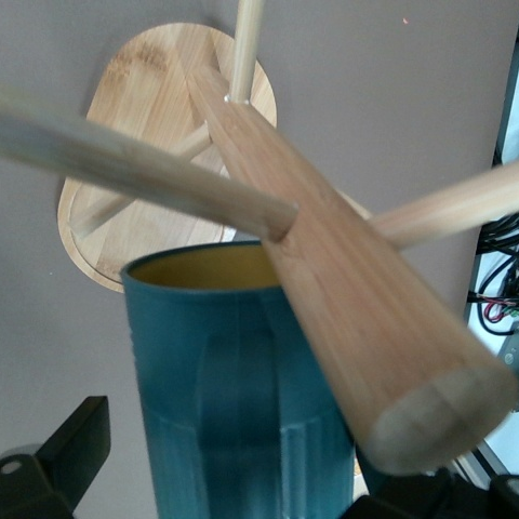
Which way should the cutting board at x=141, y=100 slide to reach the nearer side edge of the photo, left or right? left
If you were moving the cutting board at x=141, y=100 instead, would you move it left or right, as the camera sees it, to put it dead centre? right
